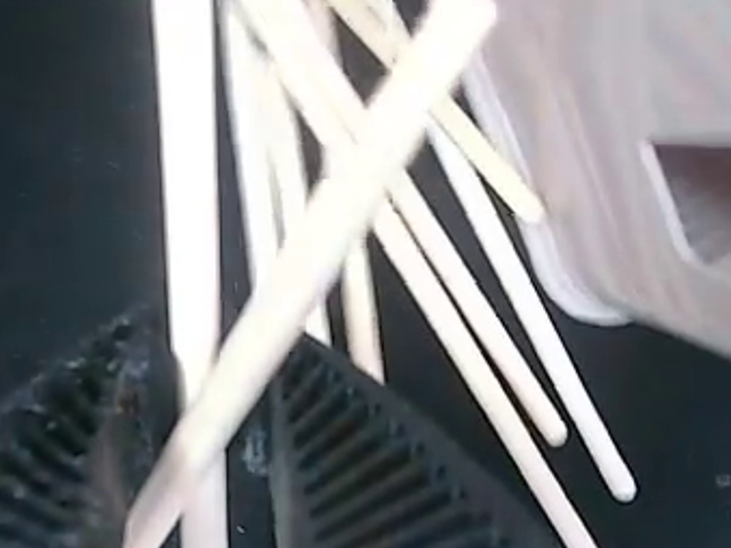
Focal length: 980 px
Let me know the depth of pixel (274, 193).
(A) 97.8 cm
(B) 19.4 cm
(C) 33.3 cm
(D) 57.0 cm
B
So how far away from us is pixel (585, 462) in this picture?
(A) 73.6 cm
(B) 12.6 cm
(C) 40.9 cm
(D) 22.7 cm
D
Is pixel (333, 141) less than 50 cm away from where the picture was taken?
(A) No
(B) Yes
B
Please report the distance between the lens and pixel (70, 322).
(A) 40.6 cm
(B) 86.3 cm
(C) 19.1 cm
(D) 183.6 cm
C
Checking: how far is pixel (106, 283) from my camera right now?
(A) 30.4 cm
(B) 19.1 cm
B
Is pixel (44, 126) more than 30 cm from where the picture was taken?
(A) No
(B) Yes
A
